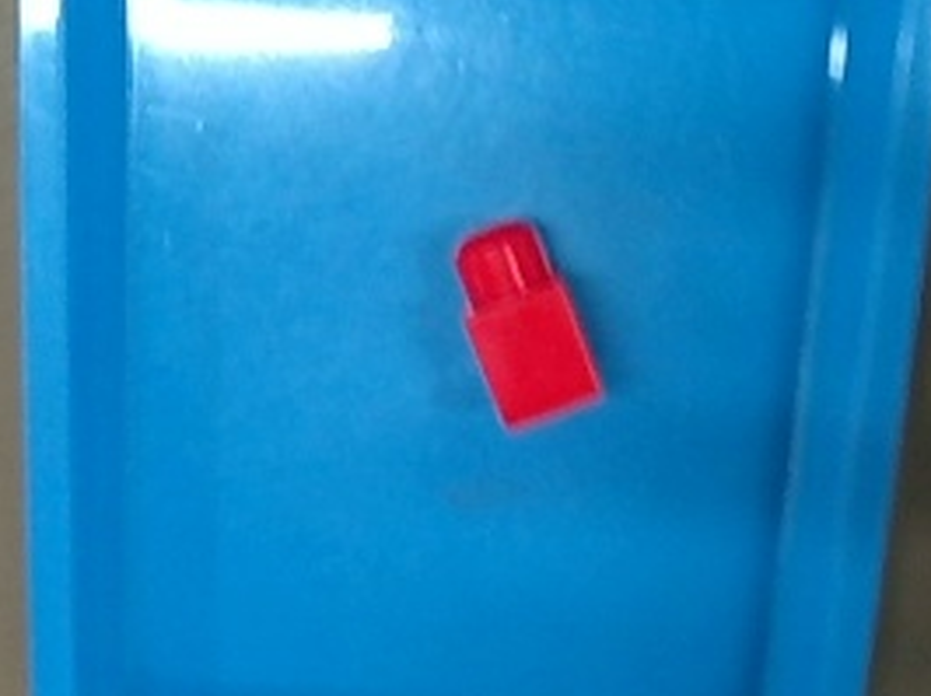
Query: If the blue tray @ column 78, row 246 were slid sideways to the farther side edge of the photo, which edge would it reach, right or left?
Result: right
Query: With a close-up lens at one fixed working distance, which of the red block @ column 526, row 316 or the blue tray @ column 78, row 246 would take more scanning to image completely?
Result: the blue tray
